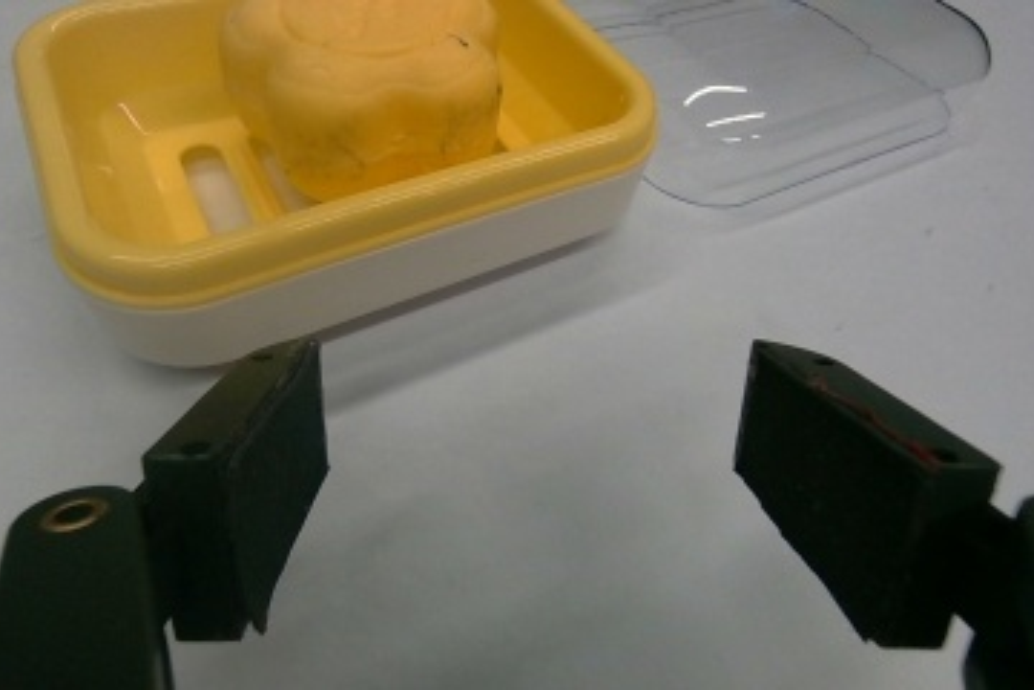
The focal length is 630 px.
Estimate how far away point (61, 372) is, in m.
0.130
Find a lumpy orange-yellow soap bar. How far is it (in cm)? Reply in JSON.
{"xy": [360, 87], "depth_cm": 12.3}
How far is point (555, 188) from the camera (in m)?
0.131
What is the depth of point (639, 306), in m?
0.154
